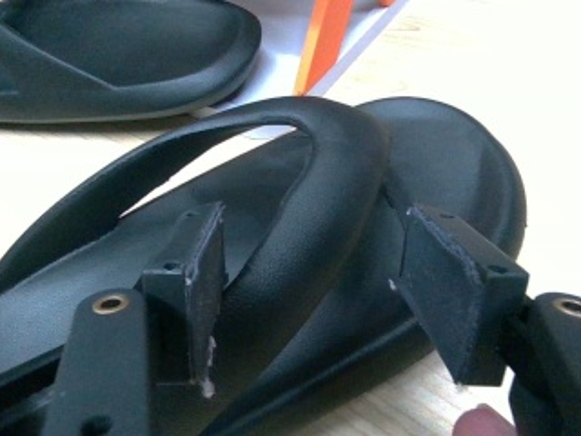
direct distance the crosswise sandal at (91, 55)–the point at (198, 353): 21.4 cm
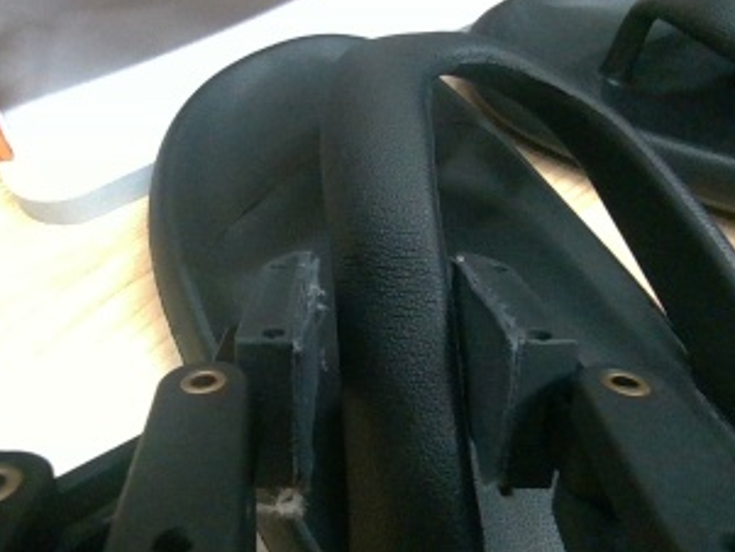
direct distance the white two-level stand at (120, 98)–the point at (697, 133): 21.1 cm
